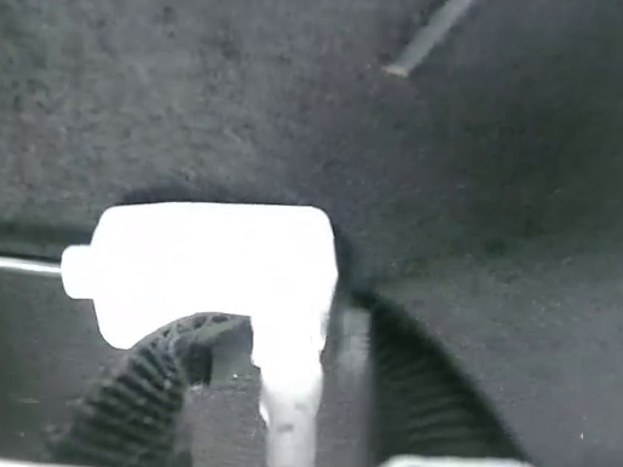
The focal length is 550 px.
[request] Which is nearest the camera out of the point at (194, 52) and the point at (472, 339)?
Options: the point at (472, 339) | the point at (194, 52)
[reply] the point at (194, 52)
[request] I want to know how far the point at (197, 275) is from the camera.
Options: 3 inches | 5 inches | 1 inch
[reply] 5 inches
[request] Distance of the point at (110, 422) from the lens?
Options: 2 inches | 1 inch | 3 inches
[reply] 3 inches
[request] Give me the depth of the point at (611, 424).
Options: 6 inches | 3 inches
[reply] 6 inches
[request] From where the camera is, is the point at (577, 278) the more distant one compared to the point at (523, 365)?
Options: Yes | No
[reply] No
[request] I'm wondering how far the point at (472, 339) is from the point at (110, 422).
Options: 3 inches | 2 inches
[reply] 3 inches
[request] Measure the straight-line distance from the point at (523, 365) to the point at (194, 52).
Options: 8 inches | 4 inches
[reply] 4 inches
